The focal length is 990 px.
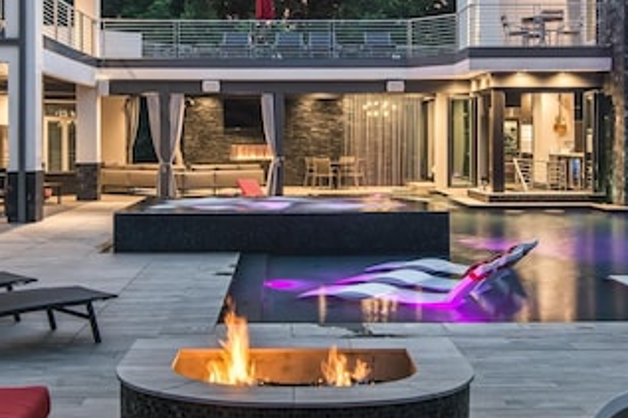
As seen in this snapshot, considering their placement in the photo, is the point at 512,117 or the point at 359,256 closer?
the point at 359,256

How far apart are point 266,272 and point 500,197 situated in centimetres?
1040

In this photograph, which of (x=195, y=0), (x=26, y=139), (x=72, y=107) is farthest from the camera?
(x=195, y=0)

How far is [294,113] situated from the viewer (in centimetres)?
2772

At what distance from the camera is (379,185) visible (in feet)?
86.3

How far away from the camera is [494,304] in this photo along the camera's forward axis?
28.8 feet

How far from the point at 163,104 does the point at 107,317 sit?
15601 mm

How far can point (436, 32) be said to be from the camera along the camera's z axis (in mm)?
23783

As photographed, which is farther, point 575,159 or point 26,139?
point 575,159

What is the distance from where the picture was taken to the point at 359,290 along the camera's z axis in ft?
31.3

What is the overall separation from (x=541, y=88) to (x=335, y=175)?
6.75 meters

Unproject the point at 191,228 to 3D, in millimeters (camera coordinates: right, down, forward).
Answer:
(-1504, 236, 12207)

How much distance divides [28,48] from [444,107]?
38.5 feet

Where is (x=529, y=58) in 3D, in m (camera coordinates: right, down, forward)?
(4.45, -3.10, 20.01)

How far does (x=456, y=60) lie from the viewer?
21245 millimetres

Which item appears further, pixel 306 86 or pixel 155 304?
pixel 306 86

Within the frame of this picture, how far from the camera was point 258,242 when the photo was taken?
12.4 m

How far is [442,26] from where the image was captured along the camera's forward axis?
79.7 ft

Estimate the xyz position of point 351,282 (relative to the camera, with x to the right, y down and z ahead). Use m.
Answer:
(0.39, 0.74, 10.16)

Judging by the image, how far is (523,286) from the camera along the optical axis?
9.82 m

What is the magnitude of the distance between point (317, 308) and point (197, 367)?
173 inches

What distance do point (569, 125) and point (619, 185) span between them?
2.65m

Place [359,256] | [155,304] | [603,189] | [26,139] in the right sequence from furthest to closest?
1. [603,189]
2. [26,139]
3. [359,256]
4. [155,304]
